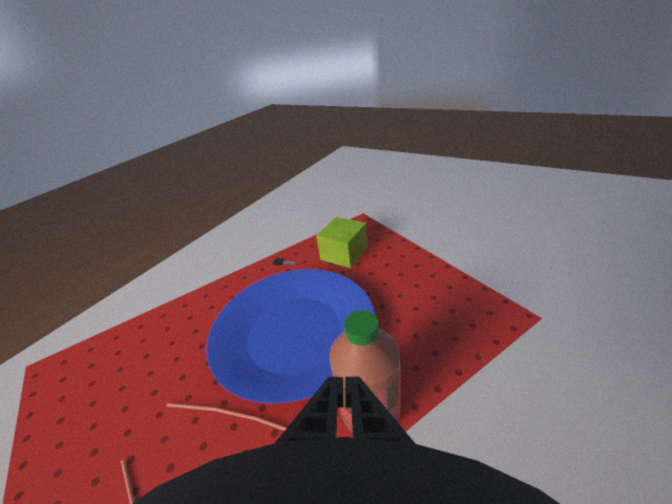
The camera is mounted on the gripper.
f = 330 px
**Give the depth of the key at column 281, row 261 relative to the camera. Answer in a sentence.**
The key at column 281, row 261 has a depth from the camera of 612 mm.

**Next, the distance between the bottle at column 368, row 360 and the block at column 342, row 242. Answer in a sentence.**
As the crow flies, the bottle at column 368, row 360 to the block at column 342, row 242 is 286 mm.

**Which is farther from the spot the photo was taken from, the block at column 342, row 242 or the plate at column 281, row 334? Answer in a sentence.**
As for the block at column 342, row 242 and the plate at column 281, row 334, the farther away is the block.

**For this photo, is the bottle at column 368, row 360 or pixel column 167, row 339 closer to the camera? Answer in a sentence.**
Looking at the bottle at column 368, row 360 and pixel column 167, row 339, what sits nearer the lens is the bottle at column 368, row 360.

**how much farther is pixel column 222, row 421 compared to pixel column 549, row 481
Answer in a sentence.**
The additional distance from the camera to pixel column 222, row 421, beyond pixel column 549, row 481, is 82 mm.

